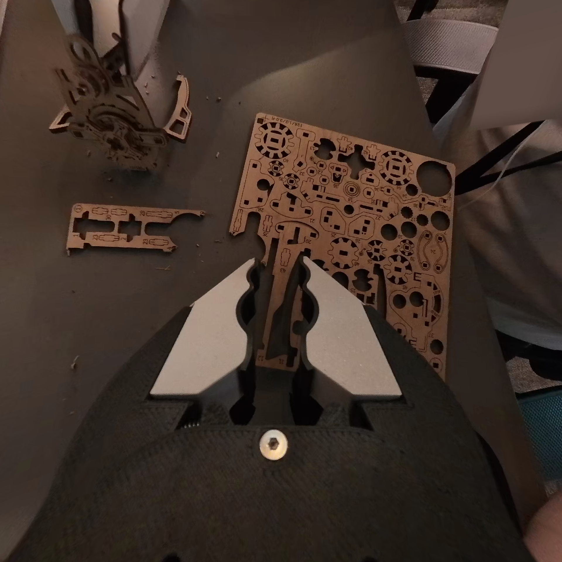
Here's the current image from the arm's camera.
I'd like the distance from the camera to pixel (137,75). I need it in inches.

5.4 in

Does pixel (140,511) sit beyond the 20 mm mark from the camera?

Yes

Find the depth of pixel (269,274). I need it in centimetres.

16.4 cm

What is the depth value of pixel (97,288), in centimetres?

15.0 cm

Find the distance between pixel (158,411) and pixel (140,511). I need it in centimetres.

2.1 cm

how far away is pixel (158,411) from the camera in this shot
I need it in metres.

0.060 m

